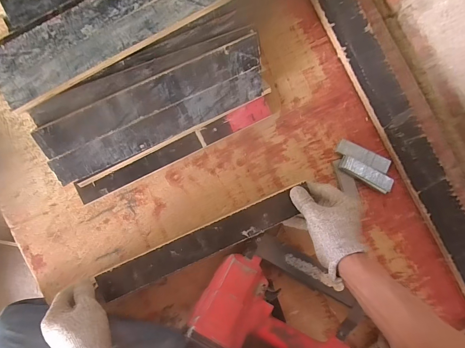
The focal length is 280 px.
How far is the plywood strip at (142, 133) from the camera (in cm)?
46.3
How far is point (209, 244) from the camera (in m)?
0.449
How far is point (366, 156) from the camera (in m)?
0.506
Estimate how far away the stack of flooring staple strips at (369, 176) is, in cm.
51.4
